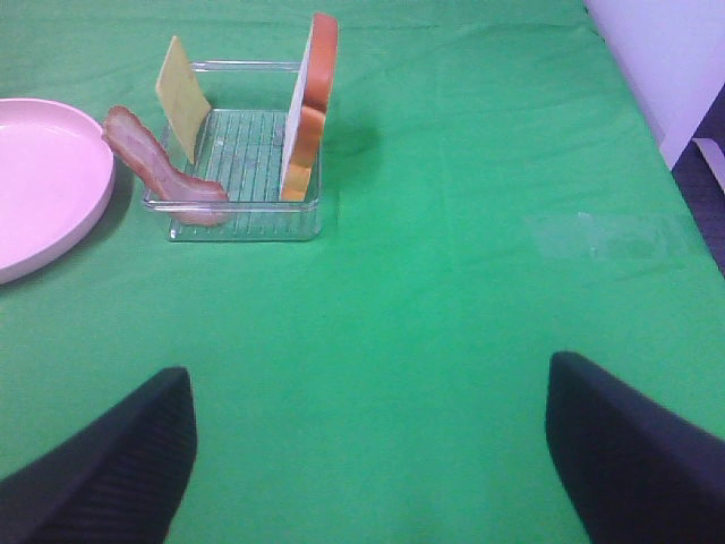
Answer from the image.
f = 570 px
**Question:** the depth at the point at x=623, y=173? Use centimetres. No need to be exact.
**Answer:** about 53 cm

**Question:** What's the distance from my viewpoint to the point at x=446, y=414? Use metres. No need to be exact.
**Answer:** about 0.37 m

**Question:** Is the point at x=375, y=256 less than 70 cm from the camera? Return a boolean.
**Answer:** true

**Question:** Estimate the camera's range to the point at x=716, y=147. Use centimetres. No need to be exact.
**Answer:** about 55 cm

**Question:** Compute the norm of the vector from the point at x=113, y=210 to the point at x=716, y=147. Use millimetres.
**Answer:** about 561 mm

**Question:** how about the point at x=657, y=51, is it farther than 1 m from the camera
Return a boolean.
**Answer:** false

